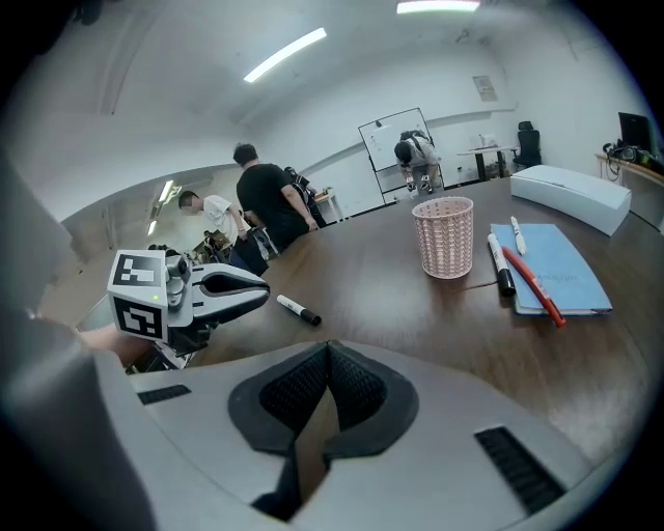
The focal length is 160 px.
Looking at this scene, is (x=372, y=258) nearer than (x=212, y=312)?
No

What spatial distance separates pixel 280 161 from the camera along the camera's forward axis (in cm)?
320.8

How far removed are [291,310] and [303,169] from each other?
3677 mm

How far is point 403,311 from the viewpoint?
7.74 inches

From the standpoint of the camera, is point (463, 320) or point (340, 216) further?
point (340, 216)

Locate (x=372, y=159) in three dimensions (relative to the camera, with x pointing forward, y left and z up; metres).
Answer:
(2.636, -0.828, 1.987)

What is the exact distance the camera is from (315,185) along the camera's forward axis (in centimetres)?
334.4

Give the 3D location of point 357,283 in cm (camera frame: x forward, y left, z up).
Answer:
(29.0, -5.2, -3.9)

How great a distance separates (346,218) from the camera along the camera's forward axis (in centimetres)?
356.6

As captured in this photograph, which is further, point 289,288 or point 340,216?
point 340,216

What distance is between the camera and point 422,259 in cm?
23.7

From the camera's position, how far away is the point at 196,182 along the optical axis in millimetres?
2494

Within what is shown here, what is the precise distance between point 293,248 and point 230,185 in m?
3.705

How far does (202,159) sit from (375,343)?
3439 mm

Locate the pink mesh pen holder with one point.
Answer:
(443, 238)

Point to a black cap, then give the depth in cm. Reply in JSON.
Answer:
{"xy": [310, 317], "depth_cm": 24.8}

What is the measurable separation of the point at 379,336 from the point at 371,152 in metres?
3.326

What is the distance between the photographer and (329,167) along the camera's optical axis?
3.059 metres

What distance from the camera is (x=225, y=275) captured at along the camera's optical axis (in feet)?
0.660
